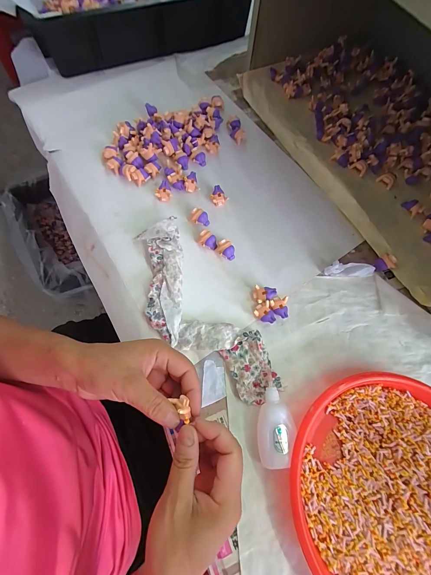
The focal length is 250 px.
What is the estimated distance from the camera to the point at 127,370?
236 millimetres

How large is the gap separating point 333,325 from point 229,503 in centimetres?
24.7

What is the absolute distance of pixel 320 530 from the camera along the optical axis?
26.1 centimetres

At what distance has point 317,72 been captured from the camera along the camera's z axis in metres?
0.511

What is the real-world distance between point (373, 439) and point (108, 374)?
0.302 meters

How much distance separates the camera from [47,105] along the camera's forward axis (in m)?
0.473

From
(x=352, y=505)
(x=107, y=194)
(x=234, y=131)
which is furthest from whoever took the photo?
(x=234, y=131)

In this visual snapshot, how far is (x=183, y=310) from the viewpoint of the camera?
34.8 cm

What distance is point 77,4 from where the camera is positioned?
0.464 metres

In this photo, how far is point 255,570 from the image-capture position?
0.256m

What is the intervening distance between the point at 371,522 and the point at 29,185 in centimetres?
142.2

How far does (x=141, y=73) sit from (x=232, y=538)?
75.0cm

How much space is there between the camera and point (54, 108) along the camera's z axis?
47.1 centimetres

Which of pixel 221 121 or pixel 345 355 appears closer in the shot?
pixel 345 355

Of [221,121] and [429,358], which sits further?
[221,121]

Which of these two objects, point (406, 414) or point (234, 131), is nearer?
point (406, 414)

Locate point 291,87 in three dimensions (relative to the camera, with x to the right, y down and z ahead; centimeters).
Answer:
(14.9, -39.5, 50.1)

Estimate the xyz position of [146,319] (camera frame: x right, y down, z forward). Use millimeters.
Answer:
(-92, 42, 337)

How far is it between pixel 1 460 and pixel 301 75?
2.349 ft

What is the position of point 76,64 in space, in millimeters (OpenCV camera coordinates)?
(-263, -422, 481)

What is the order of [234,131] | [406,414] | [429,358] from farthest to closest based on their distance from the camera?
[234,131]
[429,358]
[406,414]

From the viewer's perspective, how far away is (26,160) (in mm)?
1378

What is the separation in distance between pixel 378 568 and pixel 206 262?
0.382m
